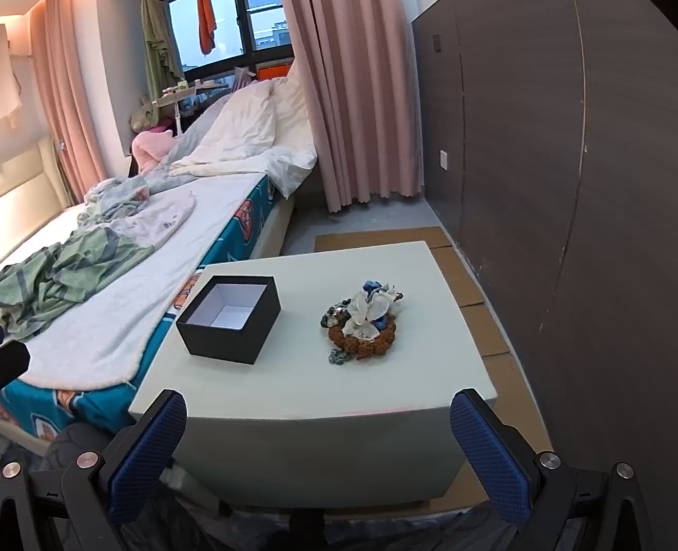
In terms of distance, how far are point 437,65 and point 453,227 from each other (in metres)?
0.836

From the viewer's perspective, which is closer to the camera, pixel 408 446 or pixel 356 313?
pixel 408 446

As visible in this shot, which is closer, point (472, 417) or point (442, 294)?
point (472, 417)

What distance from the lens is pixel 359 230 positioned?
1.722 m

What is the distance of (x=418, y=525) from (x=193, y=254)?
788 mm

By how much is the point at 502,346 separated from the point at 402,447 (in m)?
0.737

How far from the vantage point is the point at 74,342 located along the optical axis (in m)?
0.438

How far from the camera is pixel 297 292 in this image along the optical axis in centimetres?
50.9

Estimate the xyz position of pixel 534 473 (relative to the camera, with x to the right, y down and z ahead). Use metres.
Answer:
(0.051, 0.048, 0.057)

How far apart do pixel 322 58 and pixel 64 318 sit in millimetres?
1667

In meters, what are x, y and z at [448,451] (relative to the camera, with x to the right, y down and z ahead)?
(0.147, 0.223, 0.348)

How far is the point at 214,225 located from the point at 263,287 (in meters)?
0.465

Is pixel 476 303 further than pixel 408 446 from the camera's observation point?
Yes

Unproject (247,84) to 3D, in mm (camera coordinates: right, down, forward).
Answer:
(-747, -1675, 2299)

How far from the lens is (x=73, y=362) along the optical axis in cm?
39.0

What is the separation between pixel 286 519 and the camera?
534mm

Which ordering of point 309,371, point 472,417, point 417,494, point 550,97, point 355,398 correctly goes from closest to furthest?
point 472,417
point 355,398
point 309,371
point 417,494
point 550,97

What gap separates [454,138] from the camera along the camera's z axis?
1.286m

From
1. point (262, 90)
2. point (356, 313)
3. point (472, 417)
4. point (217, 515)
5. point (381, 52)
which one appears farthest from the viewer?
point (262, 90)

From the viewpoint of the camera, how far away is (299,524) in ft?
1.653

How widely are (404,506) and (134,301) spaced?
0.718 metres

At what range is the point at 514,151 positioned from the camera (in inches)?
31.17

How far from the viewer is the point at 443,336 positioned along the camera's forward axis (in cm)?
38.2
